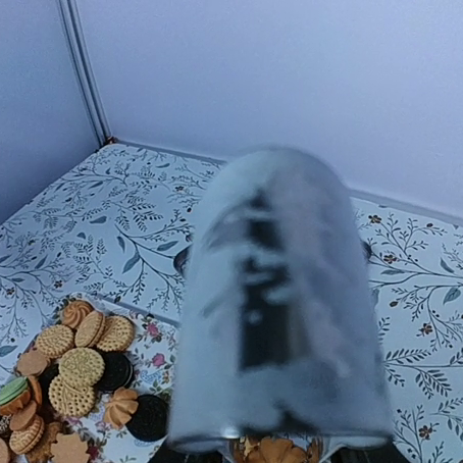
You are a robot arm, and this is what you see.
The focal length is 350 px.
**Question:** Which side of the gripper, from the camera's view, would a correct description put the flower-shaped orange cookie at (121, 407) on, right or left?
**Answer:** Left.

**Question:** Suppose two grippers wait at opposite side edges of the image. Which one, left or right, has the shorter reach to the flower-shaped orange cookie?
**Answer:** Left.

